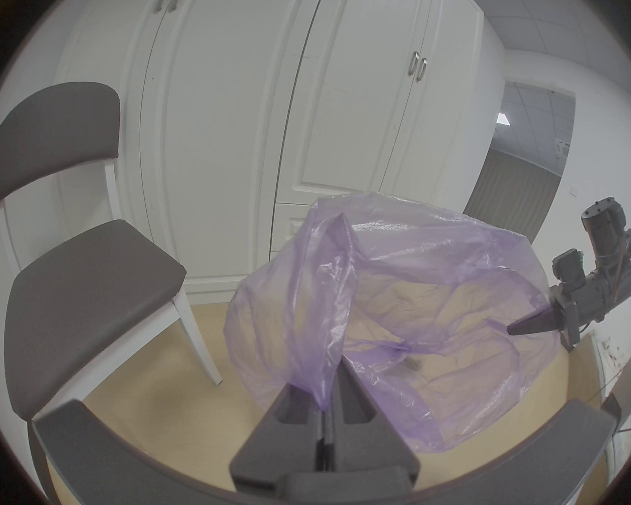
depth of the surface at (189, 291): 62.5 cm.
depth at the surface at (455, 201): 173.6 cm.
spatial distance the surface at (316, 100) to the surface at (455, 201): 208.7 cm.
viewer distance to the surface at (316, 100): 43.5 cm.
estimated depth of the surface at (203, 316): 64.8 cm.
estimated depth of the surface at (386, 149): 59.4 cm.
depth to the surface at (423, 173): 71.2 cm.
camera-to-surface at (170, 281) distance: 22.8 cm.
